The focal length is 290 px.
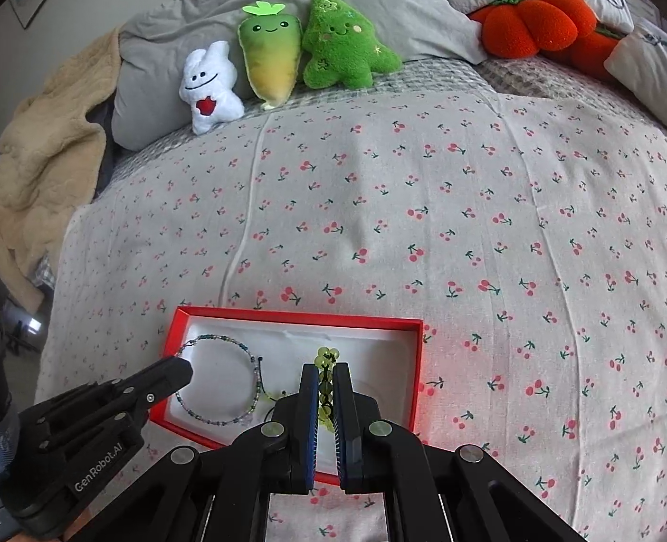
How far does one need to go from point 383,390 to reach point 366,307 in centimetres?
7.4

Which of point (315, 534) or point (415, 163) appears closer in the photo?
point (315, 534)

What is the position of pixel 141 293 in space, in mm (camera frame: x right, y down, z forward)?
(-230, 23, 298)

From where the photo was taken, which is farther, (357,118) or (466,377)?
(357,118)

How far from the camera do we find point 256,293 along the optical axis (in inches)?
9.81

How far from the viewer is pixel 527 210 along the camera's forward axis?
8.96 inches

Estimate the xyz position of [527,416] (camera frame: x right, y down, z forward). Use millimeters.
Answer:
(131, 93, 146)

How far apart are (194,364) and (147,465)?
124 mm

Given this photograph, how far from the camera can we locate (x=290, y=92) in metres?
0.455

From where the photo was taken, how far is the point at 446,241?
236 millimetres

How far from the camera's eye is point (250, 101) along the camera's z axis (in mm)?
474

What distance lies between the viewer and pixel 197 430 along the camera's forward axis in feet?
0.544

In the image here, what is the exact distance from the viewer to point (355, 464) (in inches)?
2.52

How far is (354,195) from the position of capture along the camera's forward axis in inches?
10.55

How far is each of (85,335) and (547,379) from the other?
1.762ft

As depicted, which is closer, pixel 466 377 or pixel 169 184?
pixel 466 377

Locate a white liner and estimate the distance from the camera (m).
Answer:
(373, 344), 0.165 m

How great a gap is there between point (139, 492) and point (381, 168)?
0.292 metres
